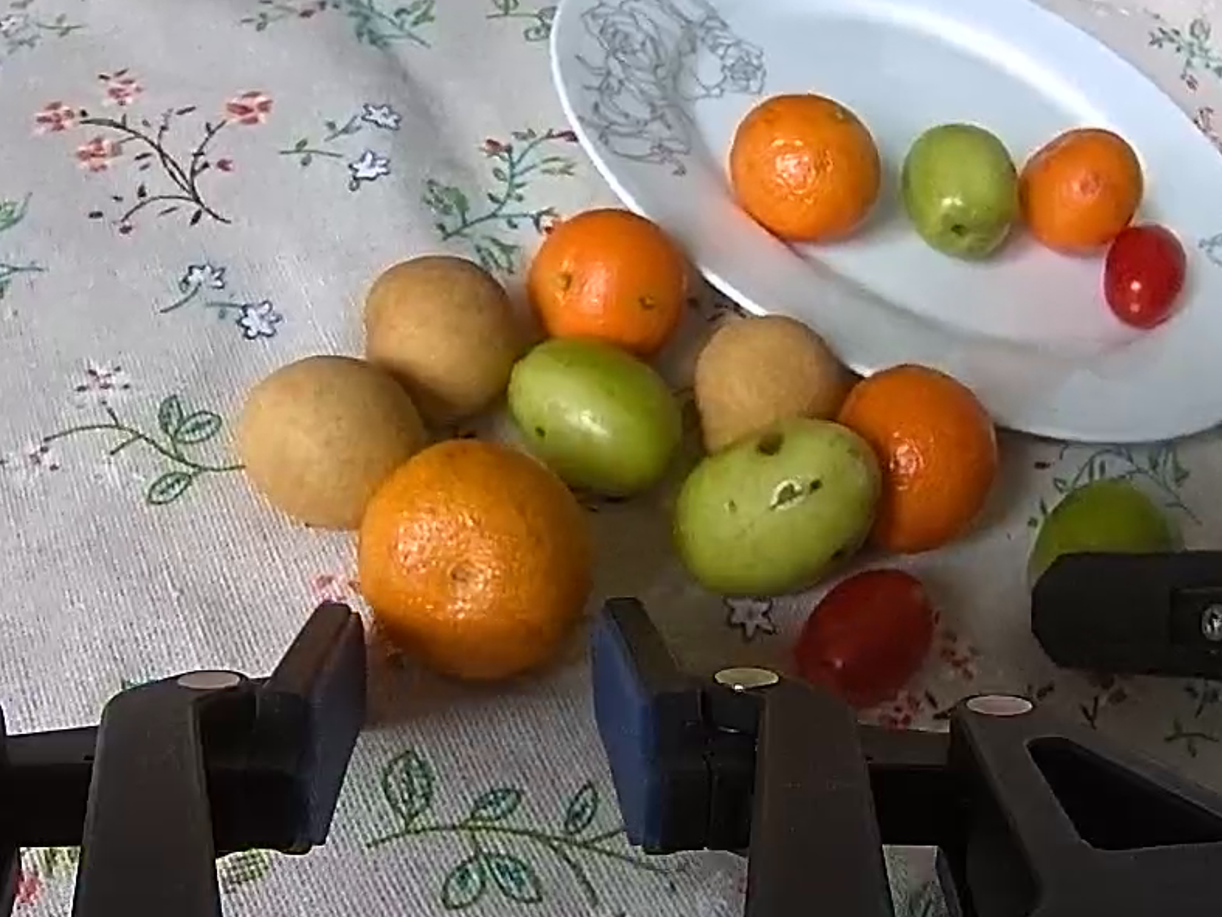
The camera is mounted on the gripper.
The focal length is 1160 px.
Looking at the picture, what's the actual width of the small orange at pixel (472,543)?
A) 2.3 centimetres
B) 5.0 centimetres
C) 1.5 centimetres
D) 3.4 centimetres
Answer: D
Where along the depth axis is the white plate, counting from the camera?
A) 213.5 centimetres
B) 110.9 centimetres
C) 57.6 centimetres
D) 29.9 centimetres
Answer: D
